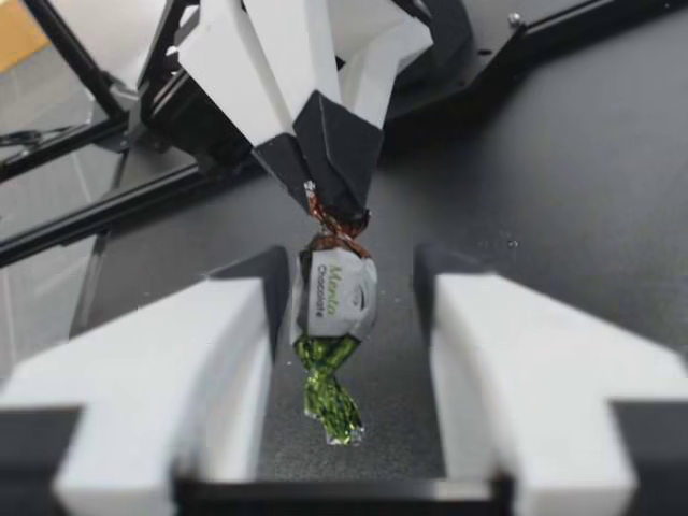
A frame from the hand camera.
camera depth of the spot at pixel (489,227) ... 44.7 centimetres
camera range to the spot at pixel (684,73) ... 47.2 centimetres
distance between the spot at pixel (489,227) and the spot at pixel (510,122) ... 10.9 centimetres
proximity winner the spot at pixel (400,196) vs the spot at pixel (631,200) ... The spot at pixel (631,200)
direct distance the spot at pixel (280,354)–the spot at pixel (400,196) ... 14.9 centimetres
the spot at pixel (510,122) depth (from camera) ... 51.1 centimetres
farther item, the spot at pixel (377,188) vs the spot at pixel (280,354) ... The spot at pixel (377,188)
